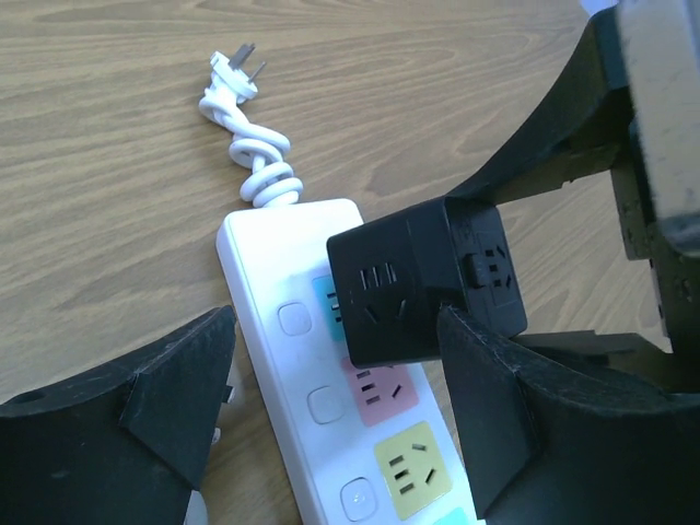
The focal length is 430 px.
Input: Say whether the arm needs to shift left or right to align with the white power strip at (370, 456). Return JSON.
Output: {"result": "right"}
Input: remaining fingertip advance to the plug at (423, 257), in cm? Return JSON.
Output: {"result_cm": 2.2}
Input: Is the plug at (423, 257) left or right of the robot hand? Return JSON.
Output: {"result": "right"}
